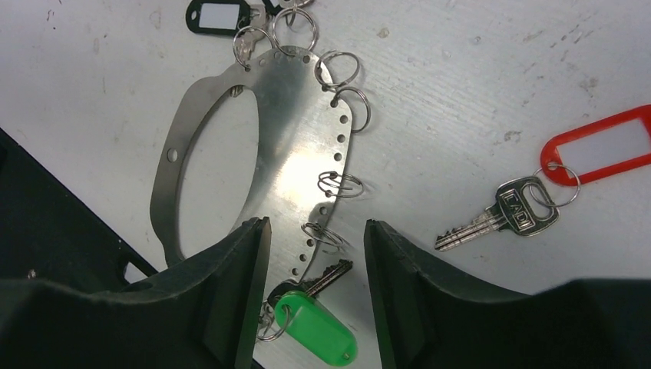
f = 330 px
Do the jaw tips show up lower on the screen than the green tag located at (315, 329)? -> No.
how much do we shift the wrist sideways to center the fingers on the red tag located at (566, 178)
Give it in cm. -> 10.4 centimetres right.
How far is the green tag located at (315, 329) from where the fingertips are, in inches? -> About 2.5 inches.
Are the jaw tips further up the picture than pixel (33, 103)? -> No.
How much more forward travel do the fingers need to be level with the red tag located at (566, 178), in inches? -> About 0.3 inches.
